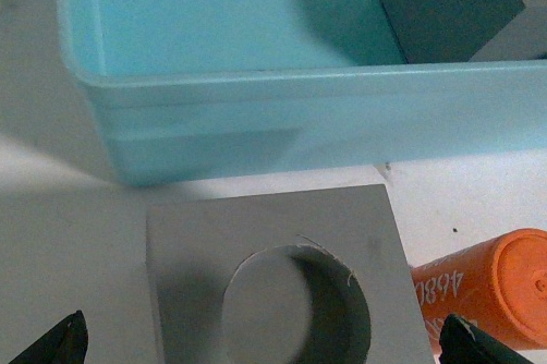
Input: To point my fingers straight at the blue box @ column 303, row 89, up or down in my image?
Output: Up
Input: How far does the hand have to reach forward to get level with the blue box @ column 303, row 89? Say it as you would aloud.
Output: Three inches
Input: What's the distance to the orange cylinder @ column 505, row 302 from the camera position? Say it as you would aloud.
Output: Six inches
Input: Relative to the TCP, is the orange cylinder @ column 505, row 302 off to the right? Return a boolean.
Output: True
